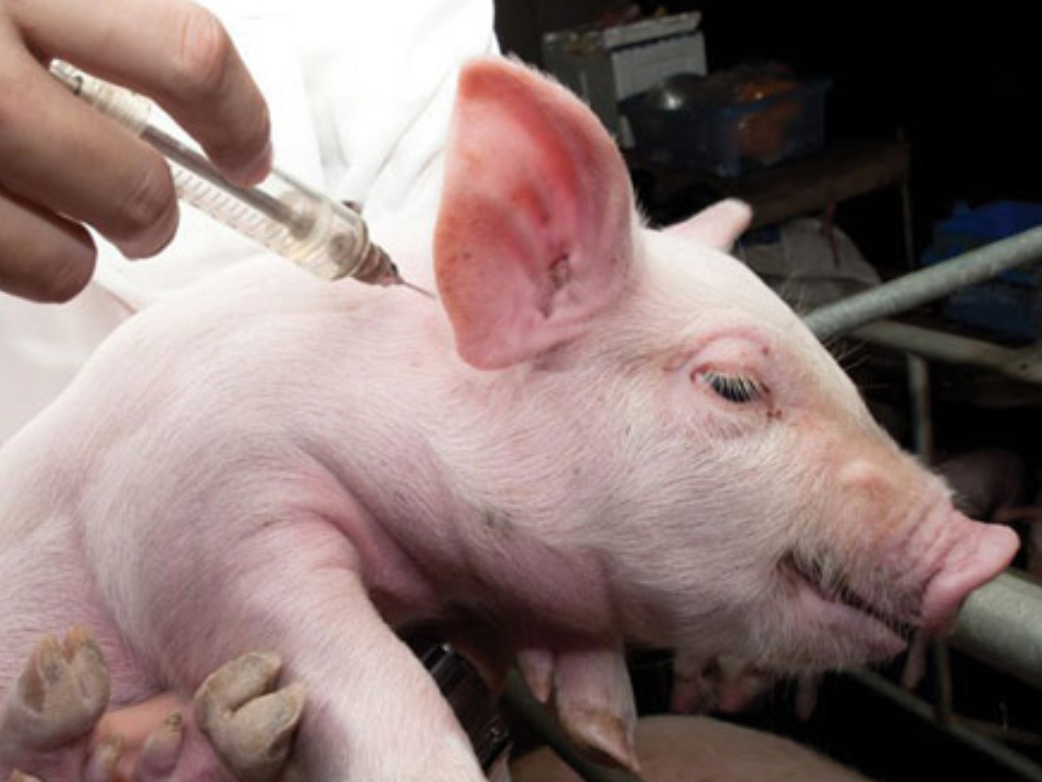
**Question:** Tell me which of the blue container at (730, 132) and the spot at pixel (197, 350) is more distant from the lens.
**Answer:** The blue container at (730, 132) is deeper.

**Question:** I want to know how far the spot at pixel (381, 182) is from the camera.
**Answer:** 165.2 centimeters or so.

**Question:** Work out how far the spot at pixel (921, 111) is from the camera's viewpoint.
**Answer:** It's roughly 336.9 centimeters from the lens.

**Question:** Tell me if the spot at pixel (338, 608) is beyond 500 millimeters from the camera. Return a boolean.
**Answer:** True

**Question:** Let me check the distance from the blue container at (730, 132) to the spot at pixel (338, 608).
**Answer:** Around 252.1 centimeters.

